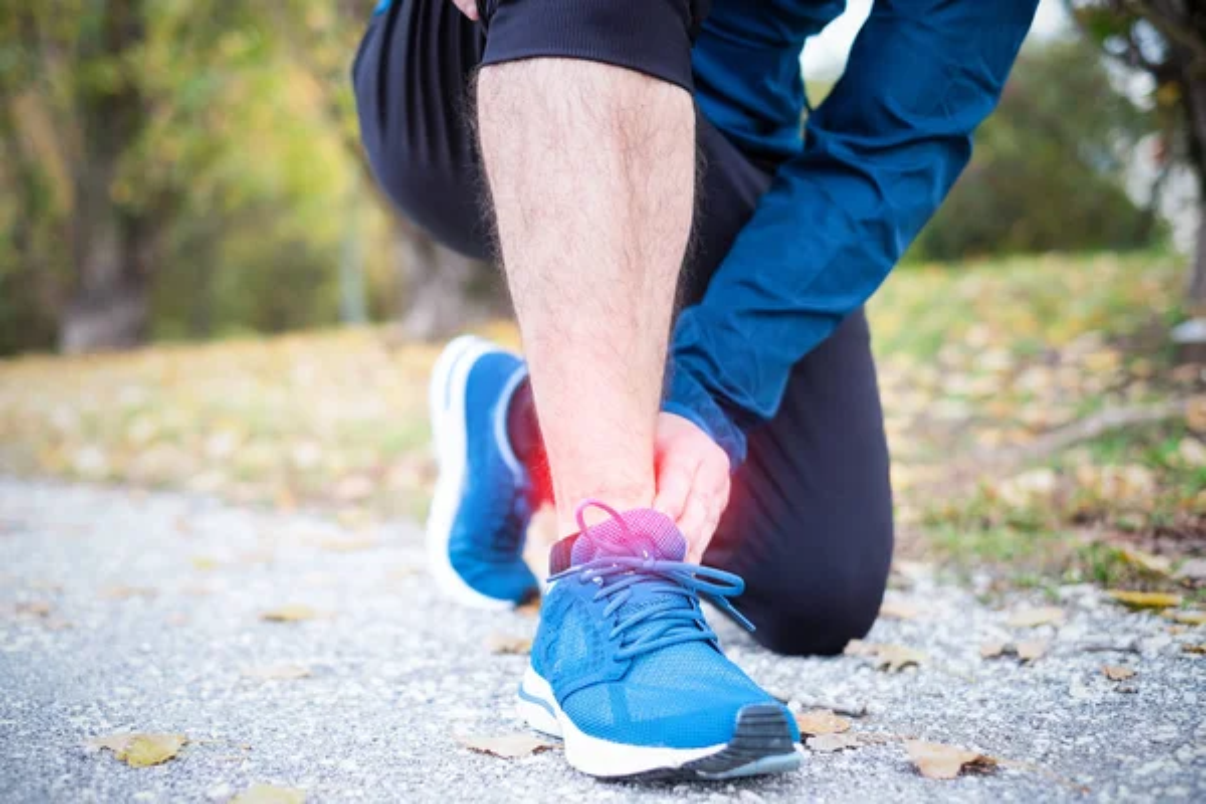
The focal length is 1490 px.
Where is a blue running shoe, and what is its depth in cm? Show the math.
Position in the image: (646, 662)
Edge pixels: (563, 541), (726, 778)
Apparent span = sqrt((726 - 563)**2 + (778 - 541)**2) = 288 px
True span ~ 16.9 cm
Distance from the camera = focal length * true span / apparent span = 1490 * 16.9 / 288 = 87.4 cm
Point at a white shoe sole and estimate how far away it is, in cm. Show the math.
Position in the image: (664, 762)
Edge pixels: (519, 714), (798, 760)
Apparent span = sqrt((798 - 519)**2 + (760 - 714)**2) = 283 px
True span ~ 15.9 cm
Distance from the camera = focal length * true span / apparent span = 1490 * 15.9 / 283 = 83.7 cm
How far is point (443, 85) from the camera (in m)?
1.11
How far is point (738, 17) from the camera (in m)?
1.15
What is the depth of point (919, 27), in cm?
110.1
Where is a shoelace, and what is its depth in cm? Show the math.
Position in the image: (656, 585)
Edge pixels: (569, 567), (752, 630)
Apparent span = sqrt((752 - 569)**2 + (630 - 567)**2) = 194 px
True span ~ 11.7 cm
Distance from the camera = focal length * true span / apparent span = 1490 * 11.7 / 194 = 89.9 cm
